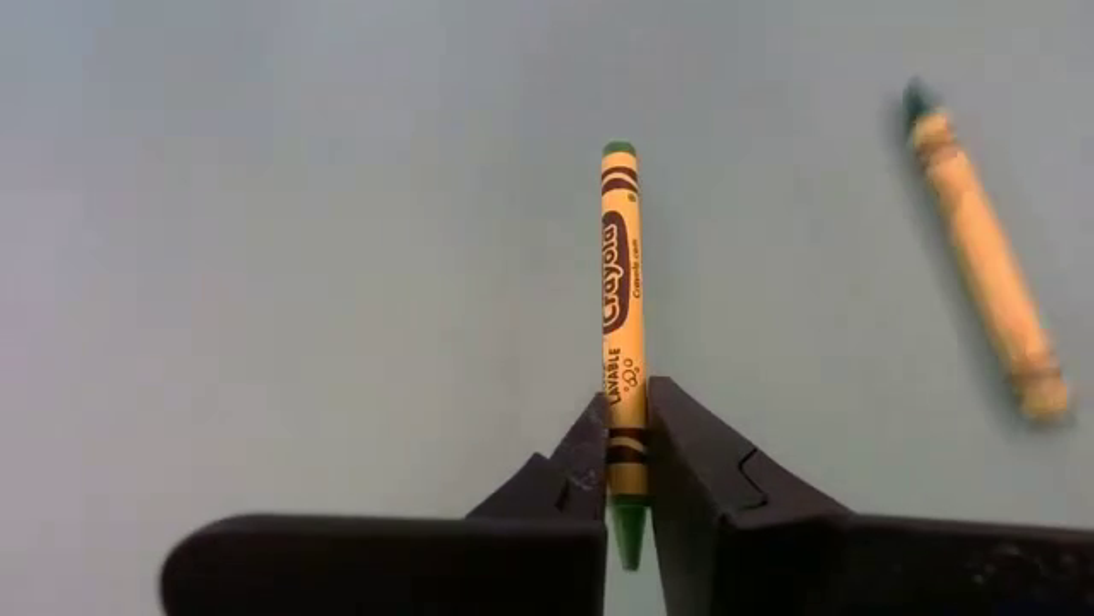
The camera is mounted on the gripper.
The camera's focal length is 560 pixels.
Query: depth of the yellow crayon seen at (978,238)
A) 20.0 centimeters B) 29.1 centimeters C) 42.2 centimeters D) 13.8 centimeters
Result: D
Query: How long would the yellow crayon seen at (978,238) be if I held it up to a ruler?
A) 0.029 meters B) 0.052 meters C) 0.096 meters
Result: C
